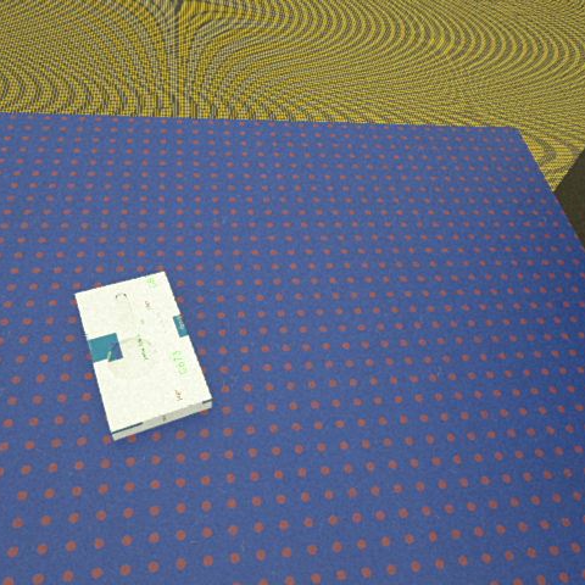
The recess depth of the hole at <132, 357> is 0.2in.
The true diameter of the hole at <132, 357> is 1.3in.
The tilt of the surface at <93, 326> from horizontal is 0 degrees.
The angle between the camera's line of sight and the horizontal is 54 degrees.
